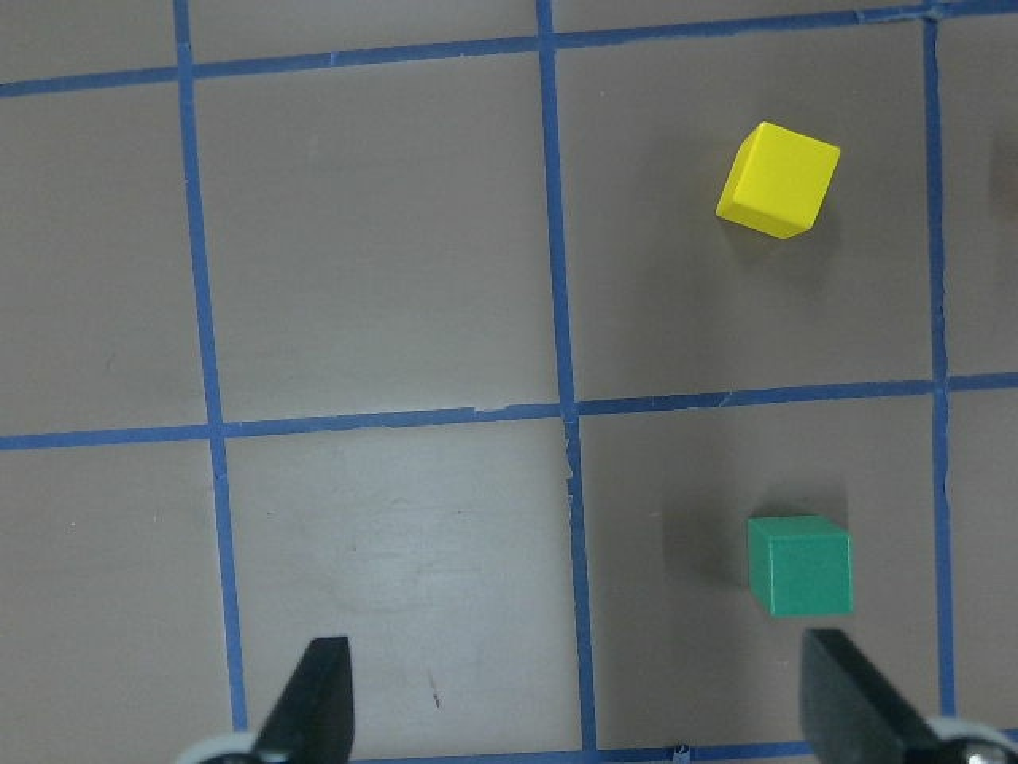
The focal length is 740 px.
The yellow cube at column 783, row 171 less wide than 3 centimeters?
No.
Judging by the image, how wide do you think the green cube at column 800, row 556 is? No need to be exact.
~6 centimeters.
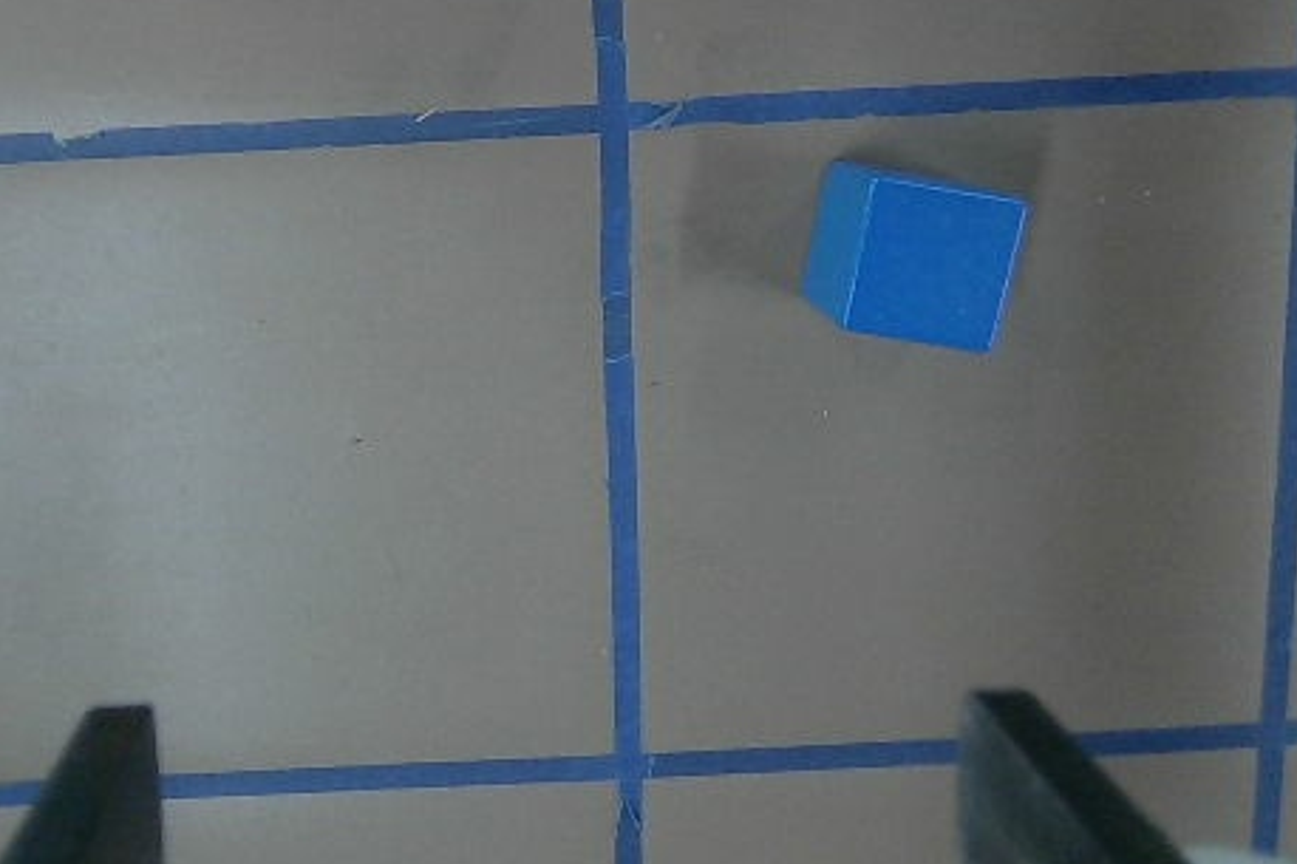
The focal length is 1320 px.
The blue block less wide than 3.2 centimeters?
No.
